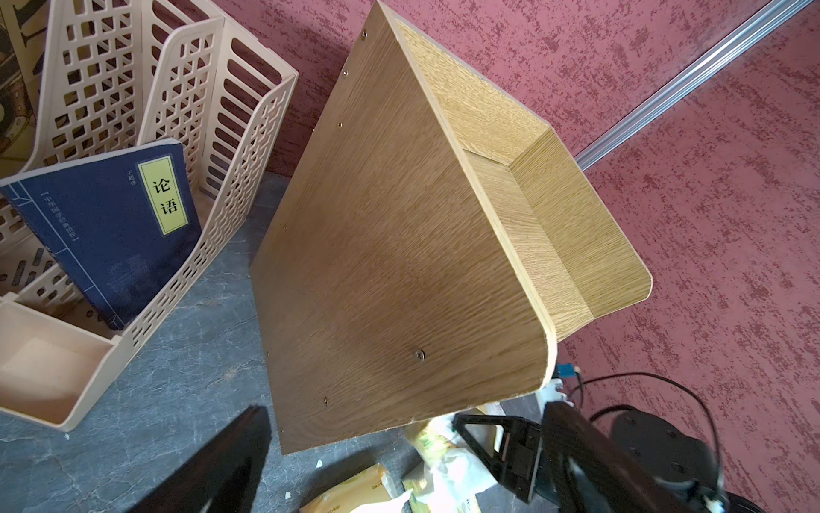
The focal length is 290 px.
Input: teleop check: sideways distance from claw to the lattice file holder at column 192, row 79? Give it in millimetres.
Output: 241 to the left
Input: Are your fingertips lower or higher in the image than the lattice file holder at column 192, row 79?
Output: lower
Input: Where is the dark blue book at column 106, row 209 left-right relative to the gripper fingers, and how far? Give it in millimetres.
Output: 296 to the left
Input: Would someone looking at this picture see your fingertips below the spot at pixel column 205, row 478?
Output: no
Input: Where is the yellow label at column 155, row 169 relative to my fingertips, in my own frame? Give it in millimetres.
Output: 266 to the left, 25 up, 247 forward
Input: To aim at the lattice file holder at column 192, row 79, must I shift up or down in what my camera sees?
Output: up
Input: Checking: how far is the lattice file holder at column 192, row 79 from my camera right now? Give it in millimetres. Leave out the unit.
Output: 323
